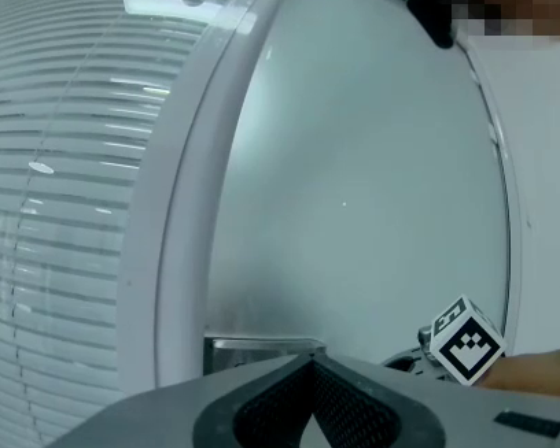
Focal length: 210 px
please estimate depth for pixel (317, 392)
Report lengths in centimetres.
Its depth is about 8.3 centimetres.
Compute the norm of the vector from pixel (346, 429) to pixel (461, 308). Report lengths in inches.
Close to 7.8 inches.
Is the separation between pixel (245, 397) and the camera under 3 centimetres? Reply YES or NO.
NO.
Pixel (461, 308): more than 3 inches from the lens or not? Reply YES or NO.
YES.
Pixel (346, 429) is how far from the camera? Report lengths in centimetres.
About 5.9 centimetres from the camera.
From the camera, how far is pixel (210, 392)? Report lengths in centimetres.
The depth is 6.4 centimetres.
